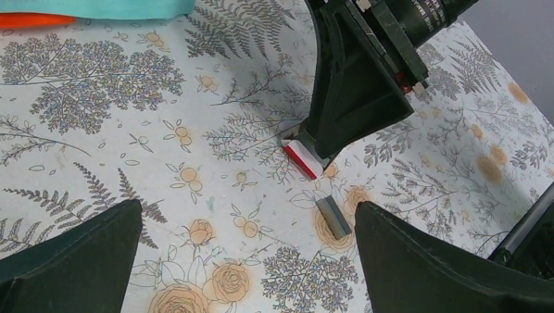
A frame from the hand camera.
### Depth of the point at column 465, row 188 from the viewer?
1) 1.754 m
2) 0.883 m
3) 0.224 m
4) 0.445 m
4

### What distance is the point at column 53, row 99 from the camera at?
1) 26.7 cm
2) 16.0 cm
1

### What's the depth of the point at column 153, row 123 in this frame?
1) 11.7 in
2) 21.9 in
1

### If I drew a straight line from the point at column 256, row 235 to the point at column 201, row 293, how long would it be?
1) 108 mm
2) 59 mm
2

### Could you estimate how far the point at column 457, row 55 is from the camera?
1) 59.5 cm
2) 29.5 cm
1

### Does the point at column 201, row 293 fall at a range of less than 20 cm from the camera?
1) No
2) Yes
1

